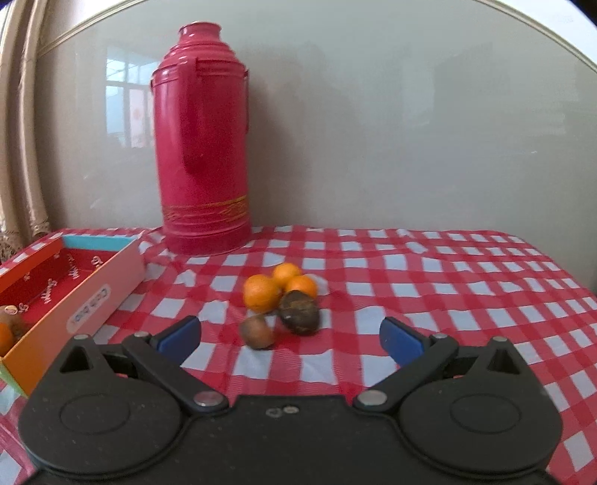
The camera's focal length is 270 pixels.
Query: Need the camera-distance difference: point [151, 184] minus the tall crimson thermos at [203, 142]. I need it in inches. Leave out the unit.
Result: 7.2
Query: Find which of point [183, 343] and point [172, 310] lies farther from the camera.
Result: point [172, 310]
Query: Tell me if point [92, 351] is beyond 1.1 inches from the camera. Reply YES or NO.
Result: YES.
